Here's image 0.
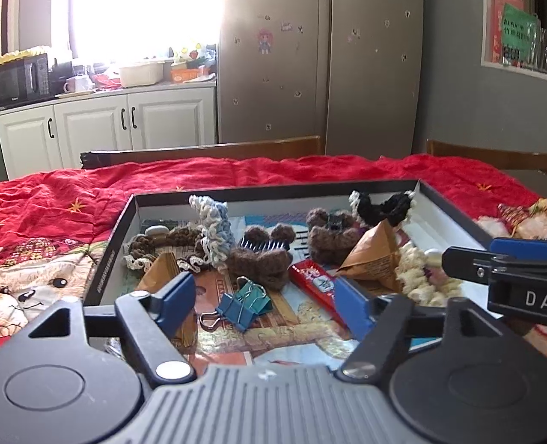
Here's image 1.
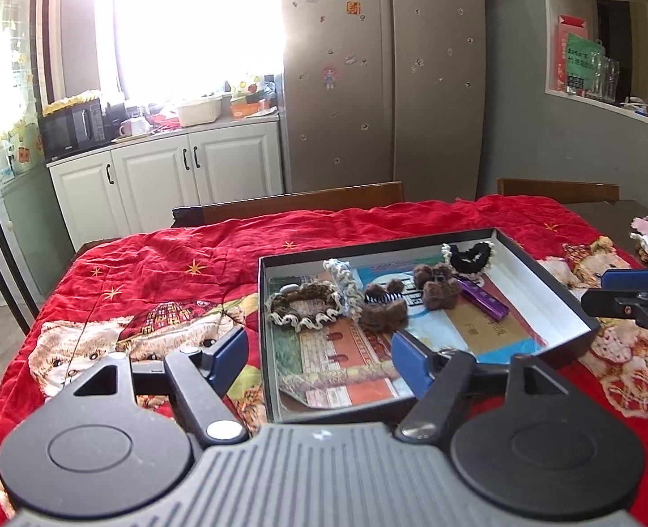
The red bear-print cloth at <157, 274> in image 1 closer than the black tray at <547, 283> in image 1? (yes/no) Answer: No.
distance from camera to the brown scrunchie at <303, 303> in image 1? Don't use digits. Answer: Thirty-six centimetres.
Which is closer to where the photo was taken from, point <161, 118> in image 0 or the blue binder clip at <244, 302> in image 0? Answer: The blue binder clip at <244, 302> in image 0.
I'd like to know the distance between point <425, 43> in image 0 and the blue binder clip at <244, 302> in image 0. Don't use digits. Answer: One hundred fifty-five centimetres.
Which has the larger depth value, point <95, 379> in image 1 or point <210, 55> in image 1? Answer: Point <210, 55> in image 1.
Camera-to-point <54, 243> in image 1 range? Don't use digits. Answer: One hundred fifty-five centimetres.
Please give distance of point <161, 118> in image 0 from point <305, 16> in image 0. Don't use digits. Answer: Eighty-seven centimetres.
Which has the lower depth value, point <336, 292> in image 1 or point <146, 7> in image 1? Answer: Point <336, 292> in image 1.
